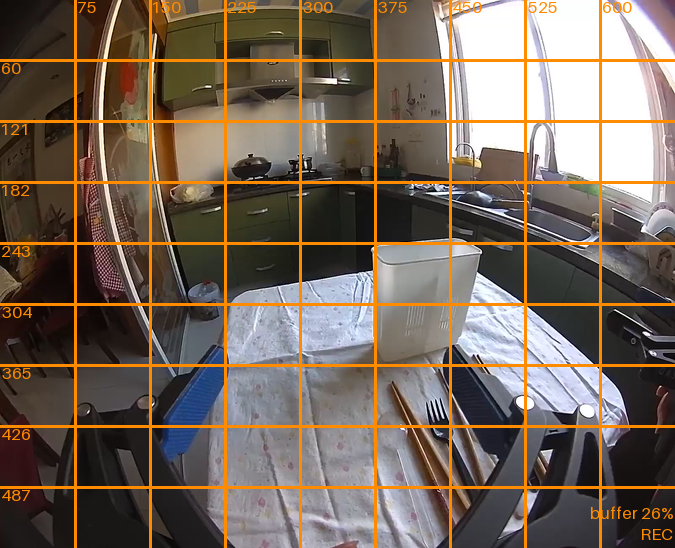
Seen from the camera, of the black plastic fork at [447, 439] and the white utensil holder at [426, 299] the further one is the white utensil holder.
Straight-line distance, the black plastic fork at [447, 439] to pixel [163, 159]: 217.7 cm.
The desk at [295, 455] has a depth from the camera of 23.0 cm.
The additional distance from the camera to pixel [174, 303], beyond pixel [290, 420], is 116.6 cm.
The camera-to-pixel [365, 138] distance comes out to 221.1 cm.
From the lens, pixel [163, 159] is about 149.2 cm away.
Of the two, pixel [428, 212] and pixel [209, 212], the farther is pixel [209, 212].
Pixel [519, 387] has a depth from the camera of 27.2 cm.
